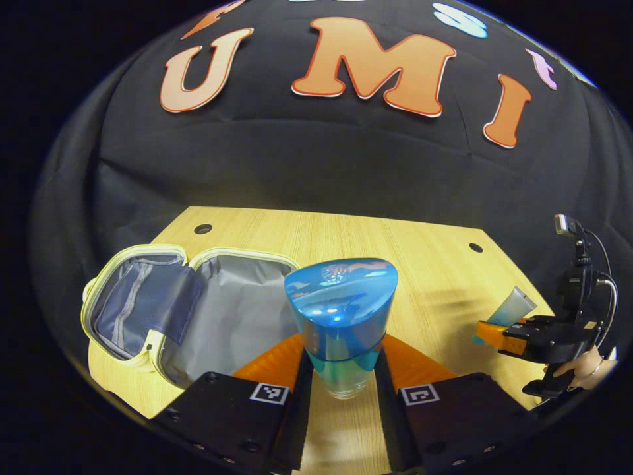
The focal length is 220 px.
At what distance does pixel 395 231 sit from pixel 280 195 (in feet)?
1.168

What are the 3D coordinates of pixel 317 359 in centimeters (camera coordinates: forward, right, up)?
(9.9, -0.2, -7.6)

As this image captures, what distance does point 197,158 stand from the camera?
0.504m

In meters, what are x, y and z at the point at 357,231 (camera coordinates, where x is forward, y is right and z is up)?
(0.571, 0.113, 0.018)

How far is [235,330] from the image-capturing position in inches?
11.52

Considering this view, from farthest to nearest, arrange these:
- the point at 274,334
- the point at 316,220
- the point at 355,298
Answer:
the point at 316,220
the point at 274,334
the point at 355,298

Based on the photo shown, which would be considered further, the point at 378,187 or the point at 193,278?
the point at 378,187

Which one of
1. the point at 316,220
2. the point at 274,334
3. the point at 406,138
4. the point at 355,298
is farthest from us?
the point at 316,220

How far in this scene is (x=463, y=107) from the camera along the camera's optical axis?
0.349m

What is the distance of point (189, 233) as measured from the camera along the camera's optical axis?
1.719ft

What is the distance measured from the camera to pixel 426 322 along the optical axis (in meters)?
0.324

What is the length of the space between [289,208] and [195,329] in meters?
0.454

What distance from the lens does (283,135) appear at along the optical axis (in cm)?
45.9

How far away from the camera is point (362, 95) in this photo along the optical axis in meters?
0.372

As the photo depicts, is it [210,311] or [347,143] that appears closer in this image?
[210,311]

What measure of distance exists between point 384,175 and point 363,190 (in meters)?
0.077

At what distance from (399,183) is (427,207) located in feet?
0.469

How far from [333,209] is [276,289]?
0.345 meters

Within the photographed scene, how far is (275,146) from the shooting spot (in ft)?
1.570

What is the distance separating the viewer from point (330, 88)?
0.365 meters

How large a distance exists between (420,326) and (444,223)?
0.468m

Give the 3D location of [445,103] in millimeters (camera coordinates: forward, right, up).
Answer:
(354, 307, 391)

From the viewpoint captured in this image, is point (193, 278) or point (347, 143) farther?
point (347, 143)
